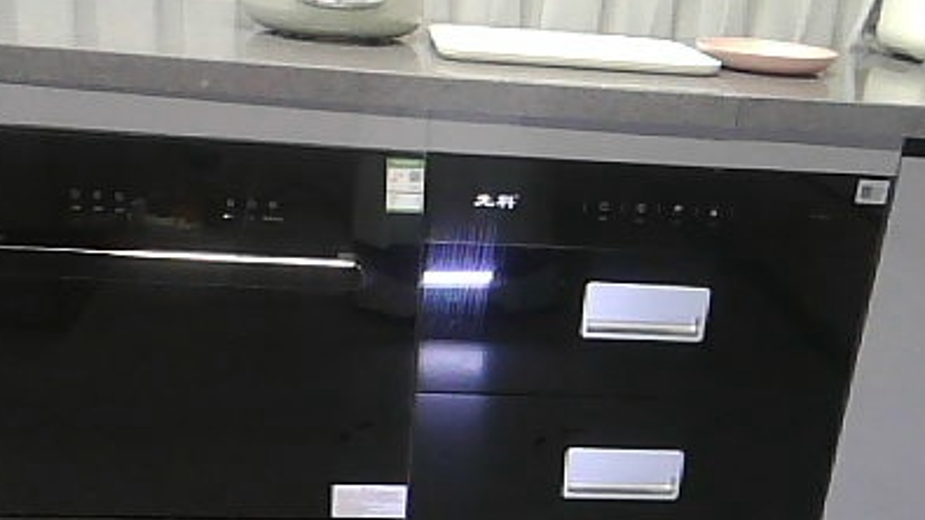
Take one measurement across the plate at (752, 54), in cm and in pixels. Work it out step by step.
Real size ≈ 18.3 cm
Edge pixels: (698, 48), (830, 63)
Apparent size = sqrt((830 - 698)^2 + (63 - 48)^2) = 133 px
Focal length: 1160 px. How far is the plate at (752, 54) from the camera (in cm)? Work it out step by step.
Depth = focal length * real size / apparent size = 1160 * 18.3 / 133 = 159.6 cm
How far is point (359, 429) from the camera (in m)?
1.522
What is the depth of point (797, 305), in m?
1.522
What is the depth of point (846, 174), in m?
1.451
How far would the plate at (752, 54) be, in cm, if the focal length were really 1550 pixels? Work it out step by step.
Depth = focal length * real size / apparent size = 1550 * 18.3 / 133 = 213.3 cm
